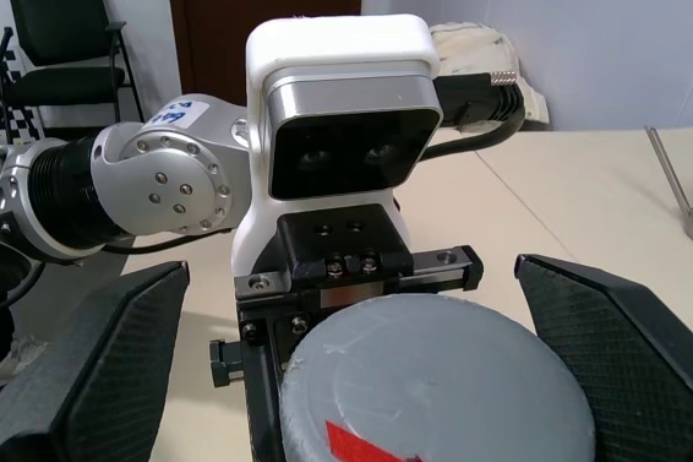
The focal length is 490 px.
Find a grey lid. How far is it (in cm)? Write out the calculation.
Pixel: (437, 379)
Endpoints: (282, 410), (589, 410)
Apparent size = 589 − 282 = 307 px
Physical size ≈ 4.7 cm
Depth = focal length × physical size / apparent size = 490 × 4.7 / 307 = 7.5 cm
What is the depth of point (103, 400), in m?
0.063
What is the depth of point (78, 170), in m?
0.228
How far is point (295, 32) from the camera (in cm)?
11.4
